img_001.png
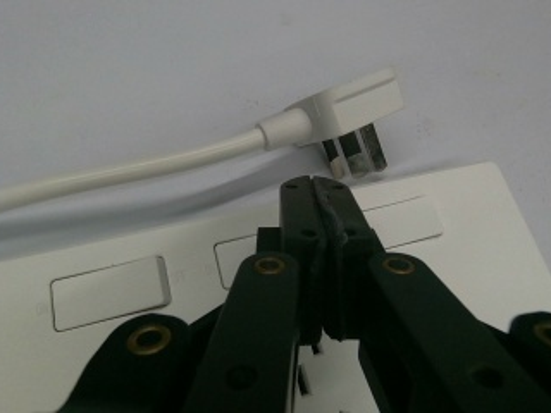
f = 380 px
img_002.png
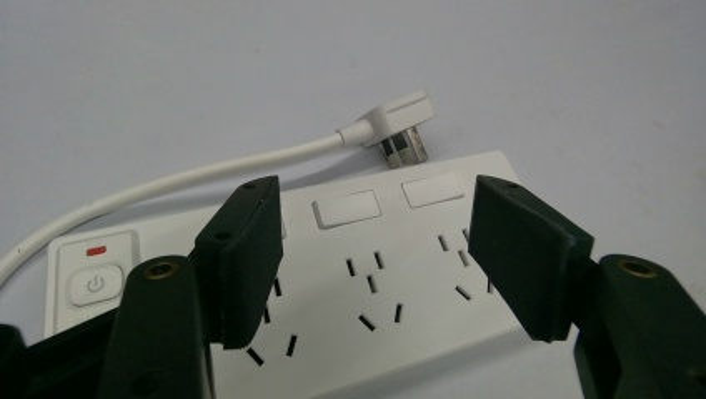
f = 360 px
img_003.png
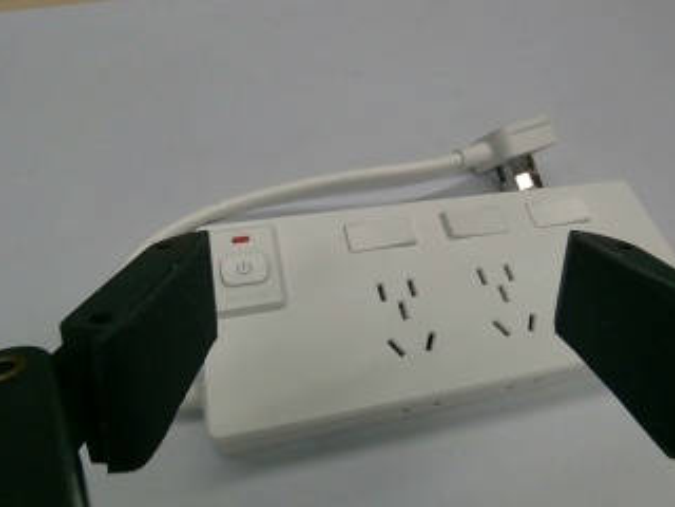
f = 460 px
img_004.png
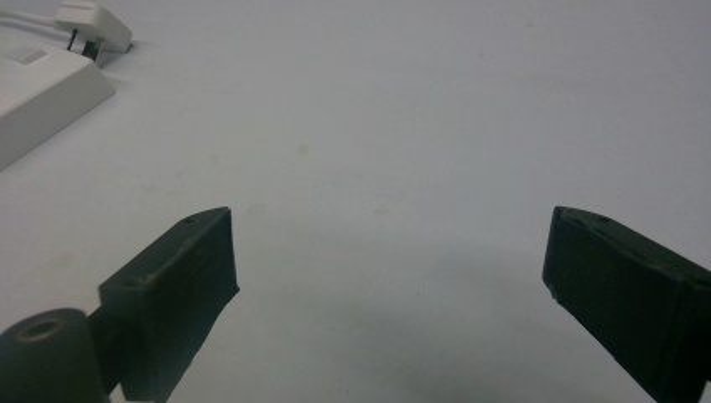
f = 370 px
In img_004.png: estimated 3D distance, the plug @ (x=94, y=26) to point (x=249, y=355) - 25 centimeters.
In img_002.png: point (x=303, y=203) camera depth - 16 centimeters.
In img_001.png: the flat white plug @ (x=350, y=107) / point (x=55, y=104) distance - 11 centimeters.
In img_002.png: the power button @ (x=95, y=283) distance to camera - 13 centimeters.
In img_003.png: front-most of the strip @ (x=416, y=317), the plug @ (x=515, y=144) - The strip.
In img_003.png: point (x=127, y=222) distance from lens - 22 centimeters.
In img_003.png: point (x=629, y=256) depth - 9 centimeters.
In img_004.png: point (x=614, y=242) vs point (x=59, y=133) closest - Point (x=614, y=242).
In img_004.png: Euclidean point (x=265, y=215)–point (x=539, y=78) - 18 centimeters.
